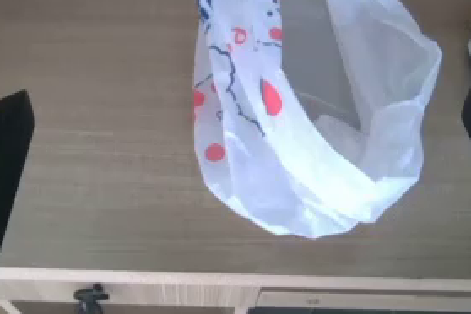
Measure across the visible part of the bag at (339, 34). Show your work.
Real span ≈ 19.8 cm
Endpoints: (200, 30), (426, 37)
Span in pixels = sqrt((426 - 200)^2 + (37 - 30)^2) = 226 px
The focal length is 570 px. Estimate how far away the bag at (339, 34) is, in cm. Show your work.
Depth = focal length * real span / span in pixels = 570 * 19.8 / 226 = 49.9 cm
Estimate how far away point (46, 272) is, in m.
0.458
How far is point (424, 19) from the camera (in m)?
0.611
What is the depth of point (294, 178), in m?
0.433
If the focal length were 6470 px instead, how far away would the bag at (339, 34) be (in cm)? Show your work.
Depth = focal length * real span / span in pixels = 6470 * 19.8 / 226 = 566.8 cm
